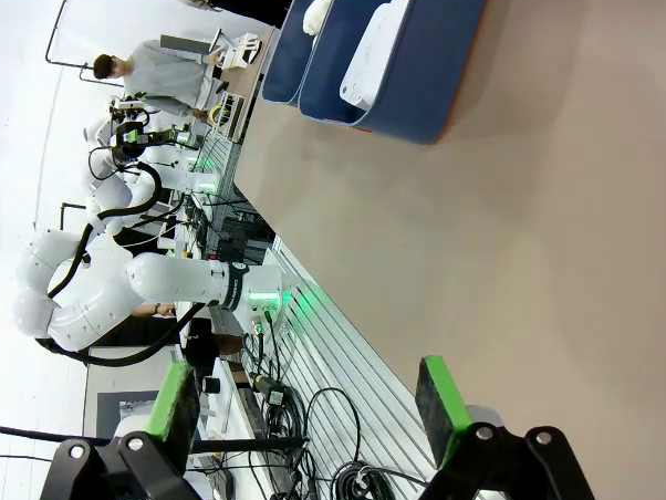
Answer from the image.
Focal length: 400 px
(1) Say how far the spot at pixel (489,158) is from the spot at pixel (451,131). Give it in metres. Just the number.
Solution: 0.065
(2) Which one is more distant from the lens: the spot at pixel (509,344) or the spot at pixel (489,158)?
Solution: spot at pixel (489,158)
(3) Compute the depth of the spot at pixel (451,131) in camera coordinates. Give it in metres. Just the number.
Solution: 0.393
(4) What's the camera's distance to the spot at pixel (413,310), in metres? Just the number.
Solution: 0.407
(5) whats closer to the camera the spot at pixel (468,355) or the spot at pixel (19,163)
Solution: spot at pixel (468,355)
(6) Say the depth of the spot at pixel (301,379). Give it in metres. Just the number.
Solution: 0.927
